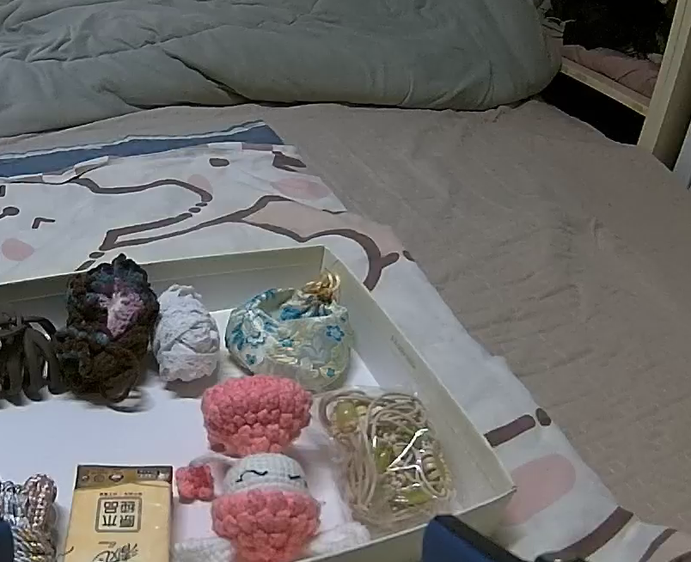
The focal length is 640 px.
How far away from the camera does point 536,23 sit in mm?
1145

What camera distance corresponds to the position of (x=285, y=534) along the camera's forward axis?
0.957 ft

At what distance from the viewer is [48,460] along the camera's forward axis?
343 mm

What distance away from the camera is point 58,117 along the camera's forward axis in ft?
2.647

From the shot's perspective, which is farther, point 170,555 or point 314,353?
point 314,353

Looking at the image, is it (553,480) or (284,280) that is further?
(284,280)

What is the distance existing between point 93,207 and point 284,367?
309 millimetres

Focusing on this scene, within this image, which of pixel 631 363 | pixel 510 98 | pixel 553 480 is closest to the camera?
pixel 553 480

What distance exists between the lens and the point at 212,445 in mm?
367

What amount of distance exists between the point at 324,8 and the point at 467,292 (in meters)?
0.706

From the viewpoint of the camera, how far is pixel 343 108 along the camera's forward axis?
1.002 metres

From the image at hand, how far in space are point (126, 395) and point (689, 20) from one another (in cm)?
104.1

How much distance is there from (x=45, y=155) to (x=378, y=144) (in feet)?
1.490

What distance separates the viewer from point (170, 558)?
0.284 meters

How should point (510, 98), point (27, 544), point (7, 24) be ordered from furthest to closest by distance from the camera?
point (510, 98), point (7, 24), point (27, 544)

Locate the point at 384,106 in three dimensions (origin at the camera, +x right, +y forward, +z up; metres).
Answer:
(0.072, 1.046, 0.291)

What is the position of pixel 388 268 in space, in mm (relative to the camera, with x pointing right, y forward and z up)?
(37, 553, 11)

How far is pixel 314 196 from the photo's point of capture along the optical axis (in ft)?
2.230

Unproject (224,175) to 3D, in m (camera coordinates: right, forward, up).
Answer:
(-0.130, 0.694, 0.118)

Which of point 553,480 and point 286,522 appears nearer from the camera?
point 286,522

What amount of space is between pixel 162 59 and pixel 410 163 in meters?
0.387

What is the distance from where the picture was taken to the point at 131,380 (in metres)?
0.389

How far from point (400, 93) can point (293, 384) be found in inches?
31.71
